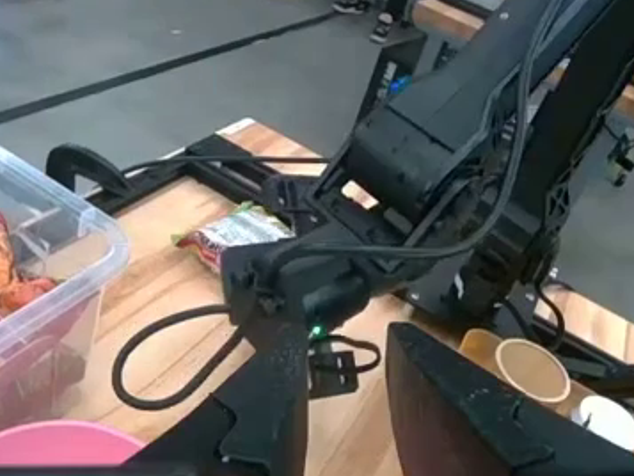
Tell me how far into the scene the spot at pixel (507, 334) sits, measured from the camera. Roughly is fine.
About 59 centimeters.

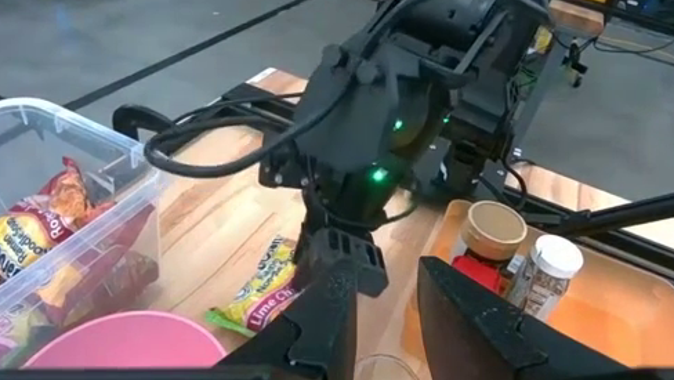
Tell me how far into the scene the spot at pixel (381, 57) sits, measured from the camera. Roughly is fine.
About 25 centimeters.

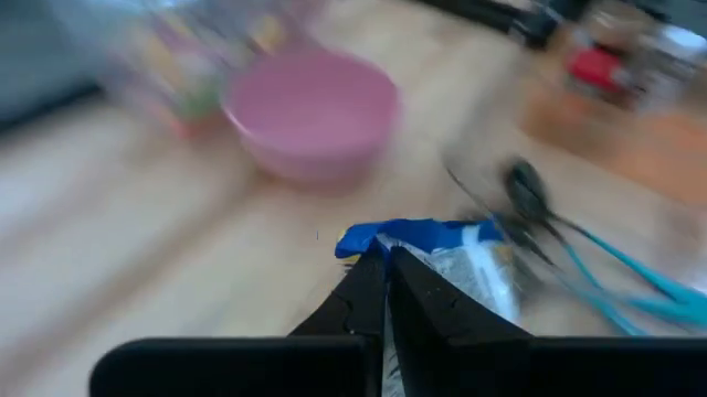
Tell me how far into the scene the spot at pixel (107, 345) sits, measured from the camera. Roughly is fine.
About 23 centimeters.

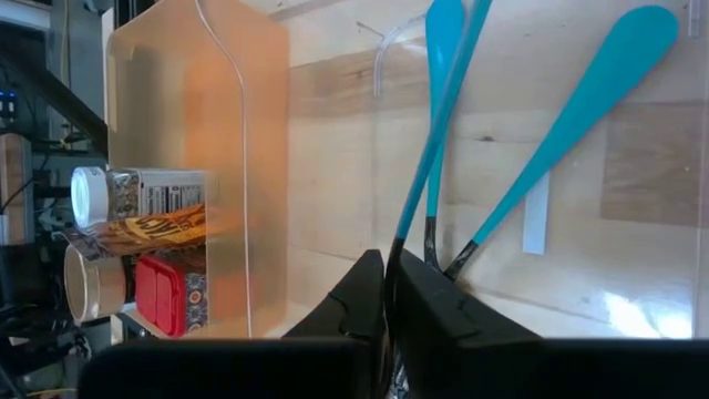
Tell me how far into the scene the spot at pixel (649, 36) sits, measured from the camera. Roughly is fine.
About 13 centimeters.

